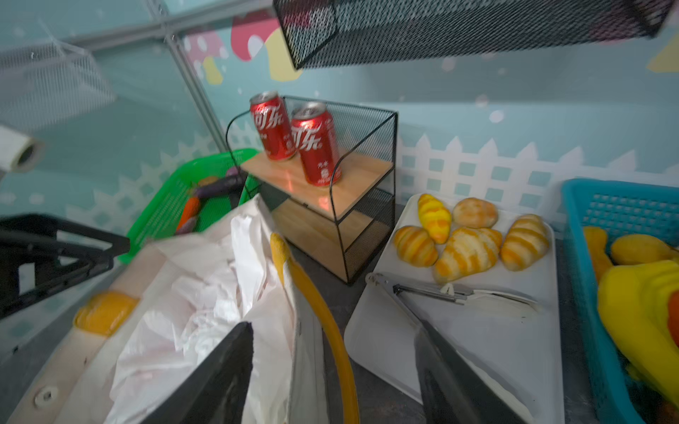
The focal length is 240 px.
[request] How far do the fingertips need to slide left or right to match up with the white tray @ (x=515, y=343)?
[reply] 0.257 meters to the right, roughly.
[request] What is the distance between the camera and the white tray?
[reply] Depth: 0.333 meters.
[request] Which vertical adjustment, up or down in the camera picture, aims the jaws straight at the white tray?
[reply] Should be down.
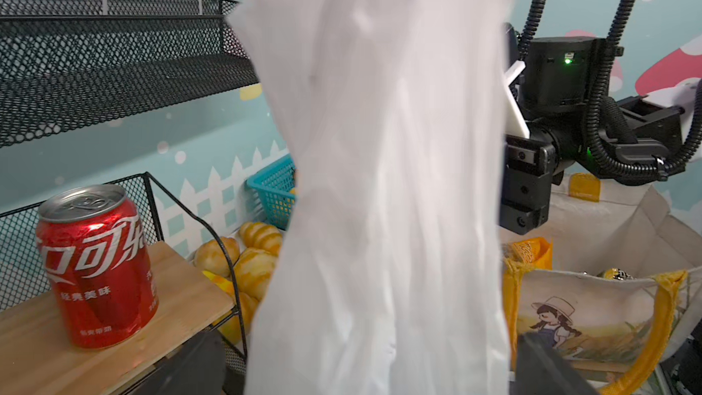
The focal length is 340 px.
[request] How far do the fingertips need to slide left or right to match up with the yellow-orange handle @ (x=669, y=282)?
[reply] 0.300 meters to the right, roughly.
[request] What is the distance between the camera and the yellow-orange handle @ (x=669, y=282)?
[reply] Depth: 0.333 meters.
